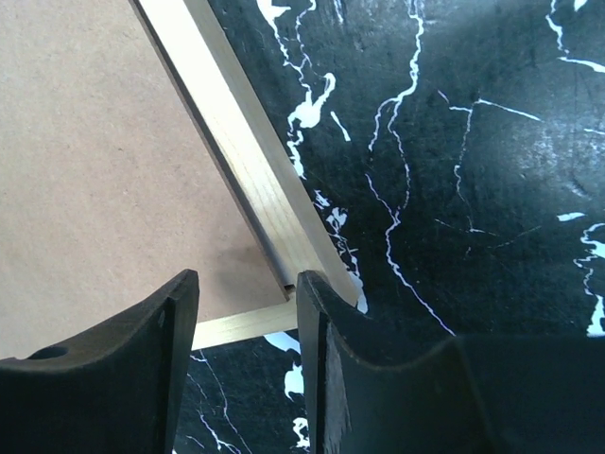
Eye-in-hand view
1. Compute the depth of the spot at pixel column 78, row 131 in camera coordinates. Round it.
17 cm
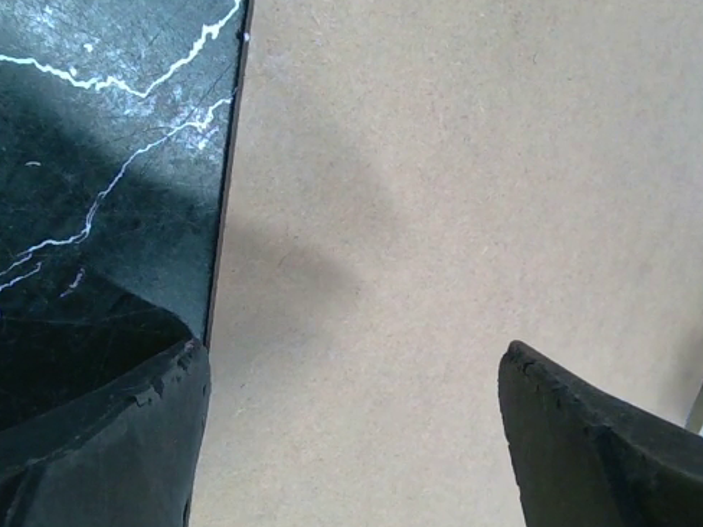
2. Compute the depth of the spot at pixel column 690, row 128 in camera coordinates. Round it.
27 cm
